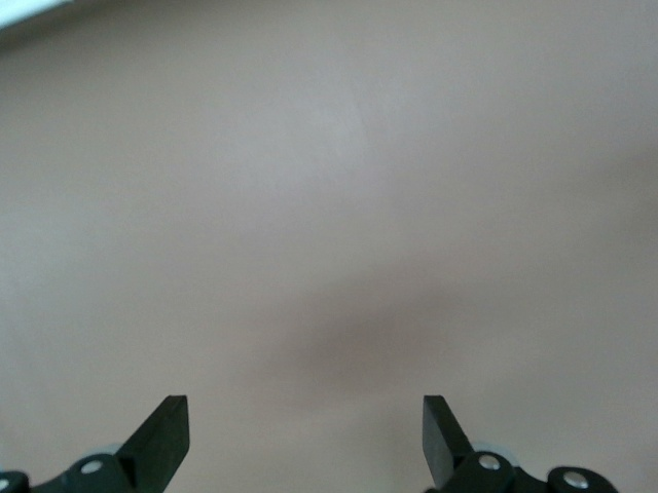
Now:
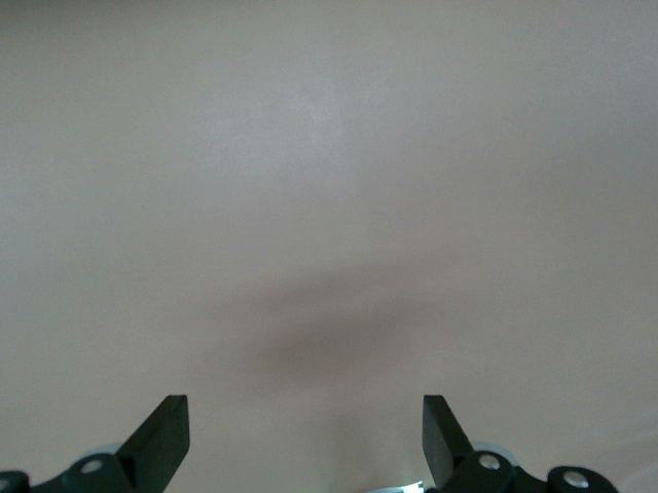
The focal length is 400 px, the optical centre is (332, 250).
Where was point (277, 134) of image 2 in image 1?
[301, 150]
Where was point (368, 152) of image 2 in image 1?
[394, 158]
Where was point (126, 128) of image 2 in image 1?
[158, 162]
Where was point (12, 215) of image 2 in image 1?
[63, 254]
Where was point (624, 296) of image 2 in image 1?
out of view
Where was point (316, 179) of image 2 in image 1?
[344, 190]
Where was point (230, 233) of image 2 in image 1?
[265, 252]
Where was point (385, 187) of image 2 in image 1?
[414, 191]
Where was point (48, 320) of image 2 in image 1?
[103, 351]
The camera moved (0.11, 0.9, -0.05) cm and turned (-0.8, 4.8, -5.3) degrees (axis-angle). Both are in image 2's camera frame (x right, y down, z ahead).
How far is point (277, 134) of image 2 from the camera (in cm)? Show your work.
Same point in image 1: (301, 150)
Lens distortion: small
Corrected for the turn = (301, 150) rotated by (0.8, -4.8, 5.3) degrees = (277, 139)
Disparity in y = 139 - 134 = 5 px, too small to triangulate
Depth ≈ 57.8 cm
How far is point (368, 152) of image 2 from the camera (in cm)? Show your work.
Same point in image 1: (394, 158)
Lens distortion: small
Corrected for the turn = (394, 158) rotated by (0.8, -4.8, 5.3) degrees = (369, 158)
Disparity in y = 158 - 152 = 6 px, too small to triangulate
Depth ≈ 58.8 cm
